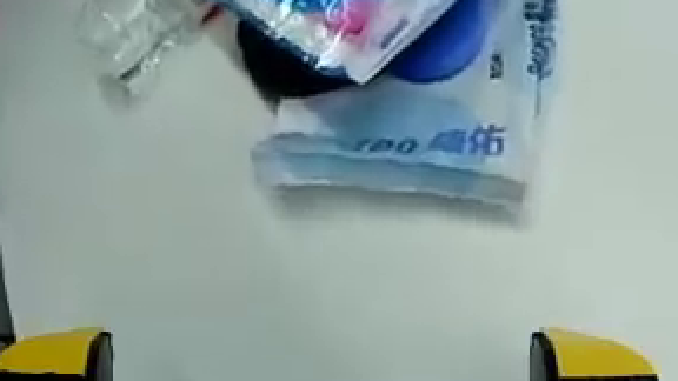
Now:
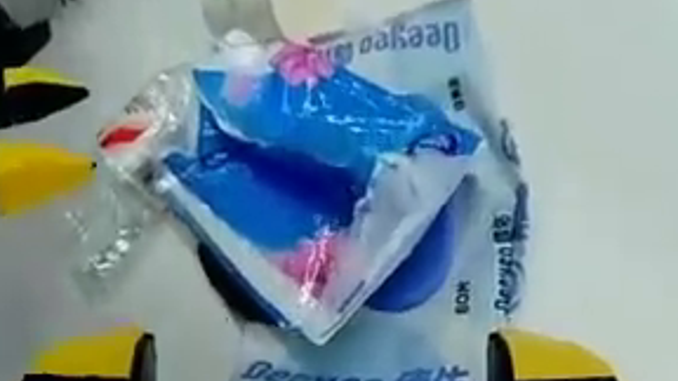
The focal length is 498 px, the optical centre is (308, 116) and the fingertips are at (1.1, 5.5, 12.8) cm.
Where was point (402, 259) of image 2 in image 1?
[442, 13]
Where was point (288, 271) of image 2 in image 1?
[328, 24]
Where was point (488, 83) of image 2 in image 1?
out of view
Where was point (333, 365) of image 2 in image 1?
[366, 128]
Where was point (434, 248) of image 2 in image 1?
[468, 21]
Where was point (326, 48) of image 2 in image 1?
out of view
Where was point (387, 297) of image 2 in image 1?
[422, 67]
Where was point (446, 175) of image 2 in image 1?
out of view
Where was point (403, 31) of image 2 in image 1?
out of view
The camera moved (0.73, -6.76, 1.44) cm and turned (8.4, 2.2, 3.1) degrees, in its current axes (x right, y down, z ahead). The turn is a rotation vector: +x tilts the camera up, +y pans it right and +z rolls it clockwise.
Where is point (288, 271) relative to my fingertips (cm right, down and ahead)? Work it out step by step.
Match in image 1: (328, 24)
Lens distortion: small
Without the rotation = (328, 24) rotated by (-8.4, -2.2, -3.1) degrees = (306, 98)
Shift in y = 98 - 271 = -173 px
Pixels from centre = 98 - 116 = -18 px
Depth = (focal length × move down - pixels from centre × move ahead) / shift = (498 × (-6.76) - (-18) × 1.44) / (-173) = (-3366.48 - (-25.92)) / (-173) = -3340.56 / (-173) = 19.3 cm
Right of the camera ≈ -0.8 cm
Down from the camera ≈ 6.2 cm
From the fingertips = (right, down, depth) - fingertips = (-0.8, 6.2, 19.3) - (1.1, 5.5, 12.8) = (-1.9, 0.7, 6.5) cm
Between the fingers? no
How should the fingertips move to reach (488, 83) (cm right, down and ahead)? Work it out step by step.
Match in image 1: out of view, so can't triangulate
Estimated depth ≈ 23.6 cm
Right of the camera ≈ 8.9 cm
Down from the camera ≈ -1.6 cm
From the fingertips = (right, down, depth) - fingertips = (8.9, -1.6, 23.6) - (1.1, 5.5, 12.8) = (7.8, -7.1, 10.8) cm
Between the fingers? no
